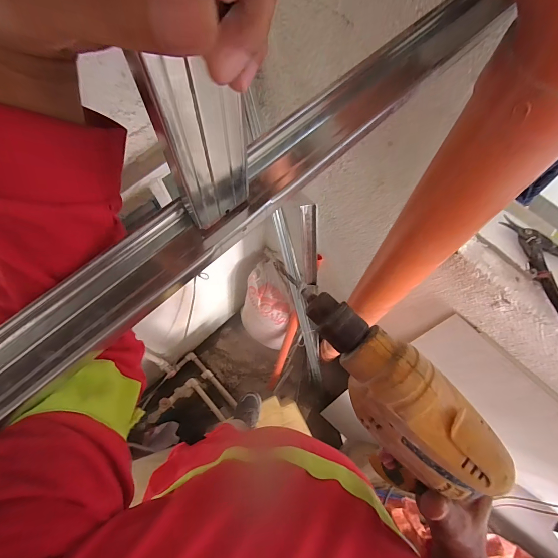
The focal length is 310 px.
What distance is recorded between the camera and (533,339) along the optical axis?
627 mm

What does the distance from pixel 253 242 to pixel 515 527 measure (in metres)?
1.545

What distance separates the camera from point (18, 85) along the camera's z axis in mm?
147

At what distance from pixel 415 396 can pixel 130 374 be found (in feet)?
0.761

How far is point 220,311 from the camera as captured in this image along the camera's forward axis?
1801 millimetres

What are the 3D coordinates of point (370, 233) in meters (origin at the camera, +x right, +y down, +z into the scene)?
(0.249, -0.116, 0.854)

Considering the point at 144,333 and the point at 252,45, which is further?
the point at 144,333

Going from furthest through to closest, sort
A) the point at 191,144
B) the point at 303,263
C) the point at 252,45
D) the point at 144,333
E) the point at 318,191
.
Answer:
the point at 144,333, the point at 303,263, the point at 318,191, the point at 191,144, the point at 252,45

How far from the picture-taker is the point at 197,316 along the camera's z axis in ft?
5.436

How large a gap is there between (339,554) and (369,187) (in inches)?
25.59

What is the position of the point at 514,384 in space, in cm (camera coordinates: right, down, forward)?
(58.2, 26.6, 74.5)

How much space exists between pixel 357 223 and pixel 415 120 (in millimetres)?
357

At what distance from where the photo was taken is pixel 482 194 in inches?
14.85

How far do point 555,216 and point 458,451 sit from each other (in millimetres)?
2704

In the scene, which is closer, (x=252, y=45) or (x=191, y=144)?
(x=252, y=45)

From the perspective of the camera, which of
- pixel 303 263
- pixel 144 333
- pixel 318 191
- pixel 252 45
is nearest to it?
pixel 252 45

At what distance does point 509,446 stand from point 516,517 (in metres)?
0.403

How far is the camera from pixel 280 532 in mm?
197

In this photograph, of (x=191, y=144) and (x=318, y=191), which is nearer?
(x=191, y=144)

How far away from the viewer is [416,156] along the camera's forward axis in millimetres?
568

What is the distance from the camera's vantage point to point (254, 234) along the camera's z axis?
1.495 m

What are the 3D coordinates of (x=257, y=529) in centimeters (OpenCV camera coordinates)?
(-1.4, 16.4, 19.2)

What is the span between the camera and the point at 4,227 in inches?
6.78
